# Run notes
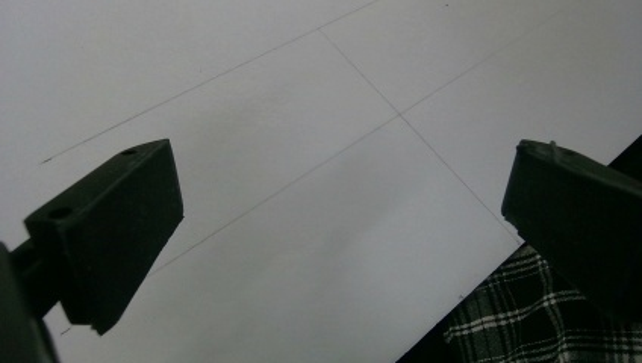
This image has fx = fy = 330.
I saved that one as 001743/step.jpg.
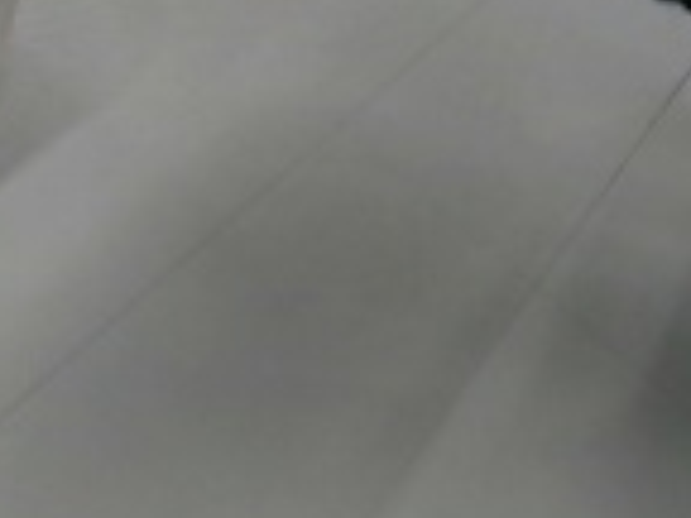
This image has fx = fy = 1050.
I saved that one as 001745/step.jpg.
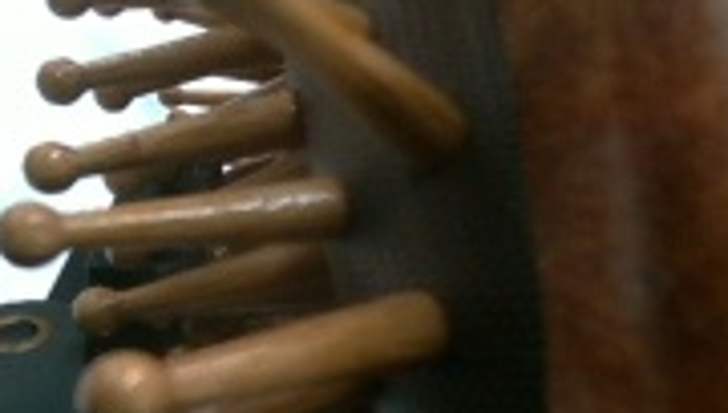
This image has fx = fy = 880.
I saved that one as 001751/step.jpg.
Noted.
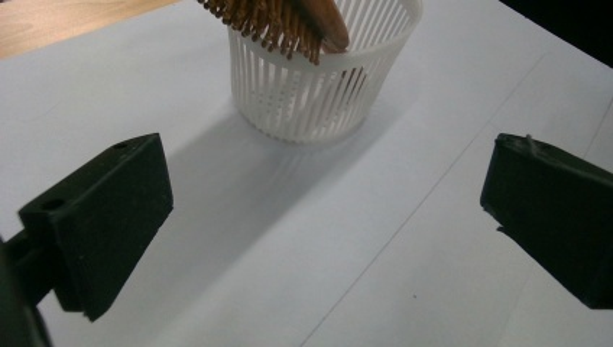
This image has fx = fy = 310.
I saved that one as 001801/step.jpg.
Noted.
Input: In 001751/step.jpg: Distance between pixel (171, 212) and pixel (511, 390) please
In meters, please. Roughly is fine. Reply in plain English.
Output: The distance of pixel (171, 212) from pixel (511, 390) is about 0.03 meters.
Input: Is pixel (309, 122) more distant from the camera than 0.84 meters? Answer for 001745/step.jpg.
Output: no
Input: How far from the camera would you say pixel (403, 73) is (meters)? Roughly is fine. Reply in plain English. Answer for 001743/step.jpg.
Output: The distance between the camera and pixel (403, 73) comes out to 0.23 meters.
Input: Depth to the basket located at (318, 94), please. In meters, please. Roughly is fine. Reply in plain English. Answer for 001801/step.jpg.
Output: The depth of the basket located at (318, 94) is 0.21 meters.
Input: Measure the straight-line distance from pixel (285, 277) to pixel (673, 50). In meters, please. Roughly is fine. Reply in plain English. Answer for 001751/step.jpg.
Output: The distance separating pixel (285, 277) and pixel (673, 50) is roughly 0.05 meters.
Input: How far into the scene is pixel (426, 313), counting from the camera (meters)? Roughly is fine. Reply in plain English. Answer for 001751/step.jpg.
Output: The range from the camera to pixel (426, 313) is 0.07 meters.
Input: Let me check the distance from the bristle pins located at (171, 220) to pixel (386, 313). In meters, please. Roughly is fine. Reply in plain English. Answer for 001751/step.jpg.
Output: The direct distance between the bristle pins located at (171, 220) and pixel (386, 313) works out to 0.02 meters.
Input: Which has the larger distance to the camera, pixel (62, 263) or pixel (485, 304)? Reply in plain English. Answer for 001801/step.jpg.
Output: Between pixel (62, 263) and pixel (485, 304), the one lying at greater depth is pixel (485, 304).
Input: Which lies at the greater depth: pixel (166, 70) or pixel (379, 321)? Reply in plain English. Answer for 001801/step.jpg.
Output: Comparing how far pixel (166, 70) and pixel (379, 321) are from the camera, the farther is pixel (166, 70).
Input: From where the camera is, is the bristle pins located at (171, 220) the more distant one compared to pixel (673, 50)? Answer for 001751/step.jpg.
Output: yes
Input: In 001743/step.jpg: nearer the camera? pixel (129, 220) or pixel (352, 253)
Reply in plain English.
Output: In the depth comparison of pixel (129, 220) and pixel (352, 253), the closer one is pixel (129, 220).
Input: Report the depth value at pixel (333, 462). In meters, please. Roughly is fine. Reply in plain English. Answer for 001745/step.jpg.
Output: The z-distance from the camera to pixel (333, 462) is 0.30 meters.
